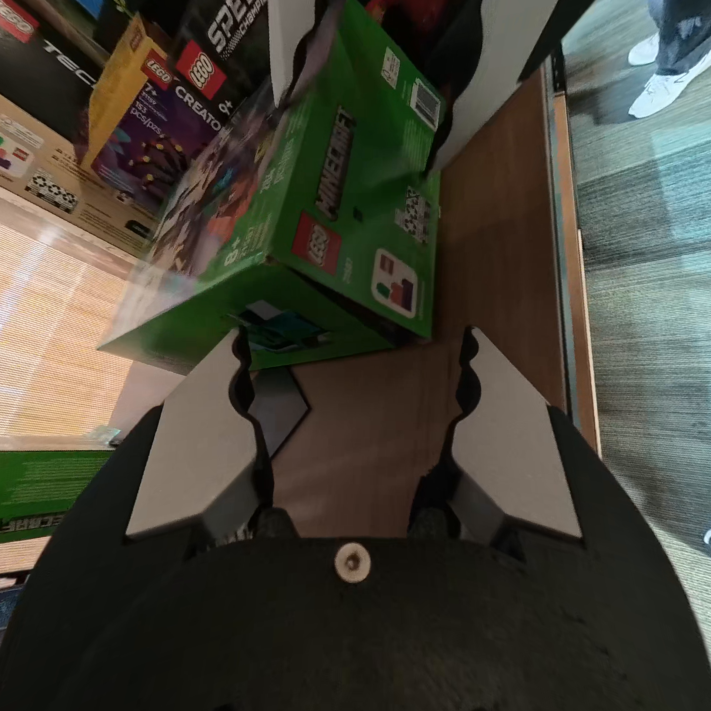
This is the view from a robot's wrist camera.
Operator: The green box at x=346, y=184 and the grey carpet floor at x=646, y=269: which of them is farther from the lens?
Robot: The farther one is the grey carpet floor.
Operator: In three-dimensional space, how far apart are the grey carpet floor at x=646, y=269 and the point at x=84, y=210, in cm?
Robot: Looks like 155.6 cm.
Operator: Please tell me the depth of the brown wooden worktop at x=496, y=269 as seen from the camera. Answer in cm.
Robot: Approximately 15.3 cm.
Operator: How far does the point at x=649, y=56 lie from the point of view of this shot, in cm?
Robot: About 133.4 cm.
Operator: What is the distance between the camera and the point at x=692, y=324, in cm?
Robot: 96.4 cm from the camera.
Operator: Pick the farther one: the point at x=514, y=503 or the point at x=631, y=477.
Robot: The point at x=631, y=477 is the farther one.
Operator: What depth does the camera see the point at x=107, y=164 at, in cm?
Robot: About 30.2 cm from the camera.
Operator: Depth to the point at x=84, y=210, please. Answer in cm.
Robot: About 31.5 cm from the camera.
